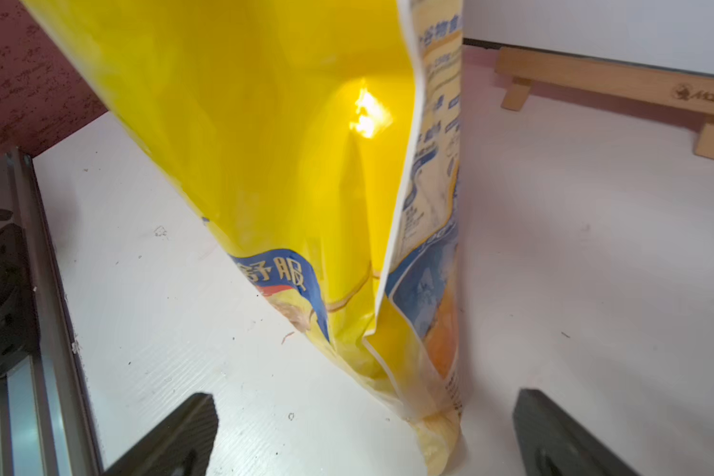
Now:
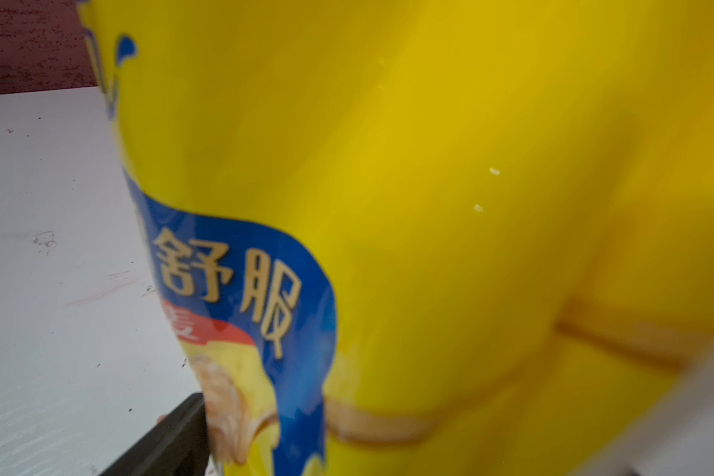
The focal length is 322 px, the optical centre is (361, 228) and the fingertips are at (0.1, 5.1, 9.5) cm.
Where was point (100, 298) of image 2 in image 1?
[212, 253]
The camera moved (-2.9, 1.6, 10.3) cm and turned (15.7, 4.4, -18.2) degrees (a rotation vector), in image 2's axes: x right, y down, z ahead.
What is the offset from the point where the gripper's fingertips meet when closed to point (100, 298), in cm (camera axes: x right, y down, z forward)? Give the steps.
Same point in image 1: (212, 253)
Lens distortion: small
Corrected for the turn = (212, 253) rotated by (-15.7, -4.4, 18.2) degrees = (159, 290)
Disparity in x = 159 - 100 = 59 px
Pixels from centre = 159 - 361 = -202 px
Depth = (focal length × move right - pixels from centre × move ahead) / disparity = (322 × (-2.9) - (-202) × 10.3) / 59 = (-933.8 - (-2080.6)) / 59 = 1146.8 / 59 = 19.4 cm
Right of the camera ≈ -15.7 cm
Down from the camera ≈ 4.0 cm
Offset = (right, down, depth) - fingertips = (-15.7, 4.0, 19.4) - (0.1, 5.1, 9.5) = (-15.8, -1.1, 9.9) cm
Would closing now pinch that exact spot? no
